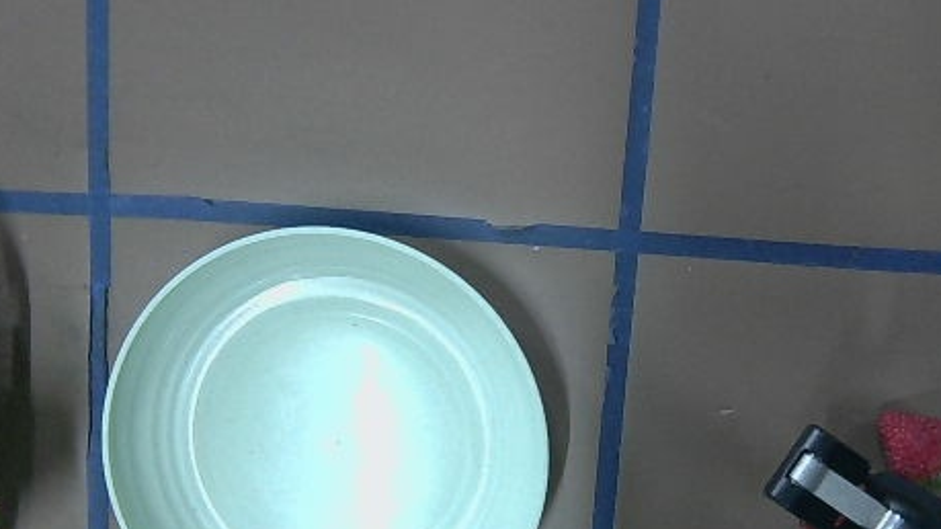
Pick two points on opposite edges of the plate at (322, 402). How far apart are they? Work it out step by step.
Real size ~ 19.6 cm
Edge pixels: (104, 404), (546, 483)
Size in pixels = sqrt((546 - 104)**2 + (483 - 404)**2) = 449 px
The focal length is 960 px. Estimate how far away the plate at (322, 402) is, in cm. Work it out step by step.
Distance = focal length * real size / size in pixels = 960 * 19.6 / 449 = 41.9 cm
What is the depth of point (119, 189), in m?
0.428
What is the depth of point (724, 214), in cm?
41.8
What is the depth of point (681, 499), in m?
0.440
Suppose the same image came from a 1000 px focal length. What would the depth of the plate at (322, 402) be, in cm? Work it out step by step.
Distance = focal length * real size / size in pixels = 1000 * 19.6 / 449 = 43.7 cm
